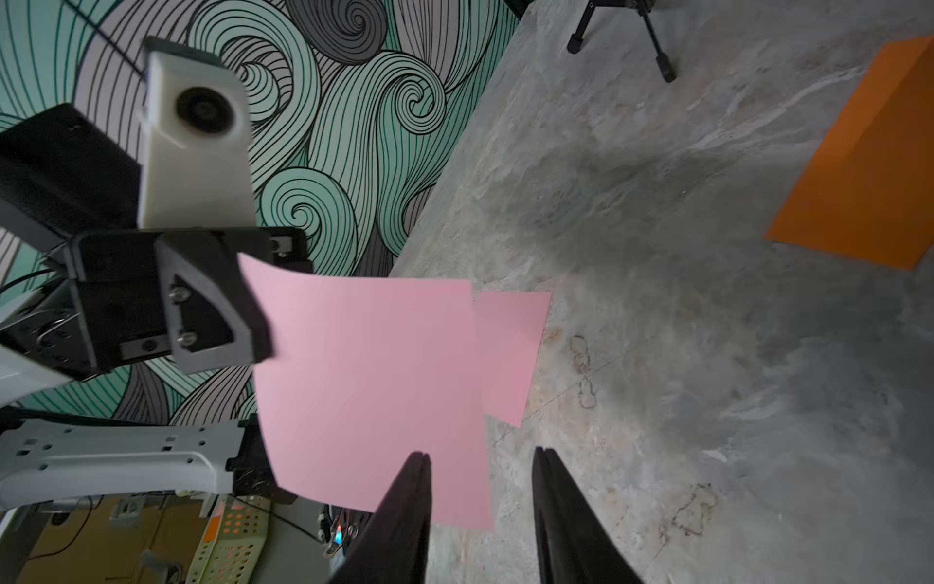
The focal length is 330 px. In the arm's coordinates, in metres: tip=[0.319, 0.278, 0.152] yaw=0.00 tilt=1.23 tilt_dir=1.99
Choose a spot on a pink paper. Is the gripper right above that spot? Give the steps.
Pink paper: at (511, 313)
Spot straight below the gripper: (685, 497)
Error right in the picture ~ -0.121 m
Error up in the picture ~ 0.157 m
Picture right, in the arm's axes = (cos(yaw), sin(yaw)) = (cos(0.00), sin(0.00)) = (1.000, 0.000)
Picture up, in the arm's axes = (-sin(yaw), cos(yaw)) = (0.000, 1.000)
Move = error right * picture right + error up * picture up = -0.121 * (1.000, 0.000) + 0.157 * (0.000, 1.000) = (-0.121, 0.157) m
New position = tip + move = (0.319, 0.278) + (-0.121, 0.157) = (0.198, 0.435) m
Distance to move = sqrt((-0.121)**2 + 0.157**2) = 0.198 m
Lined up (within 0.02 m)? 0.198 >= 0.02, so no
